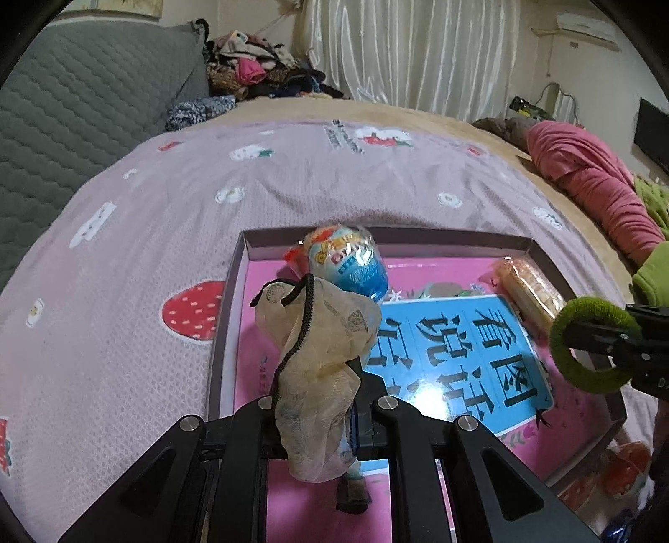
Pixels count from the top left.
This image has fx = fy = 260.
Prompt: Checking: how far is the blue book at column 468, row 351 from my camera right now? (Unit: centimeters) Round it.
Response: 16 centimeters.

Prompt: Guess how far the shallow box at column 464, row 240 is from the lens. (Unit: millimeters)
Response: It's about 221 millimeters away.

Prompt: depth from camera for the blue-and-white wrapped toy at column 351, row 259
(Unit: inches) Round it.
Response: 6 inches or so.

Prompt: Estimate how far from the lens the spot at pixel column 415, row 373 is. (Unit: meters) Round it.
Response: It's roughly 0.15 meters from the lens.

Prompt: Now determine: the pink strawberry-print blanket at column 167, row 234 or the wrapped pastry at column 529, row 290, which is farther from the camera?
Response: The pink strawberry-print blanket is further away.

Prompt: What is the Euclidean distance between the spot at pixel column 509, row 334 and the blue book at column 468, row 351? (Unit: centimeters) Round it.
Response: Just about 5 centimeters.

